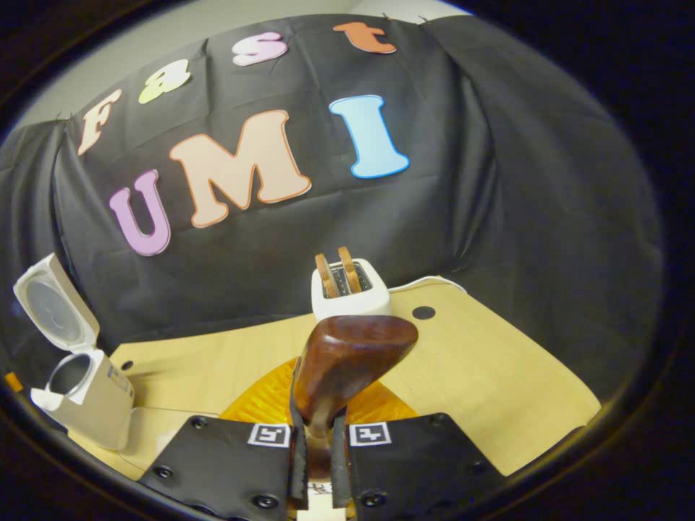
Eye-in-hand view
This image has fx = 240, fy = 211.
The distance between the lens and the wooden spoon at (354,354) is 2.4 inches.
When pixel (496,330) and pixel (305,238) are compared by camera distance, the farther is pixel (305,238).
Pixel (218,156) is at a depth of 19.8 inches.
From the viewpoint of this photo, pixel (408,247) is 24.6 inches away.
